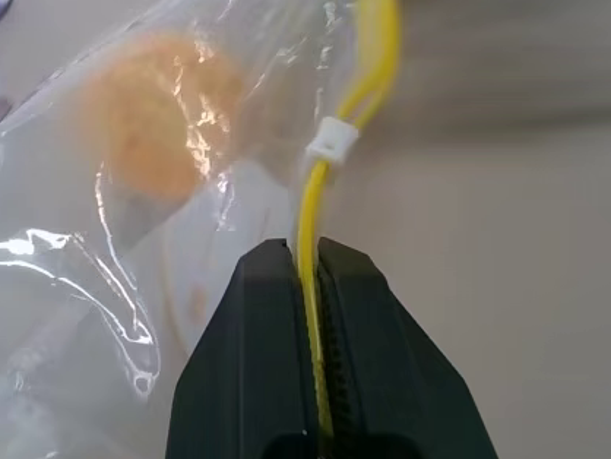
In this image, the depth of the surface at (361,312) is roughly 7.3 cm.
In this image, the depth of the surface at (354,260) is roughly 8.3 cm.
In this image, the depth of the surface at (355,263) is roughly 8.2 cm.
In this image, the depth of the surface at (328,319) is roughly 7.4 cm.
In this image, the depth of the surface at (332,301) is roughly 7.5 cm.
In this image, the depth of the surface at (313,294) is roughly 8.1 cm.
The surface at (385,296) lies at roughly 7.6 cm from the camera.
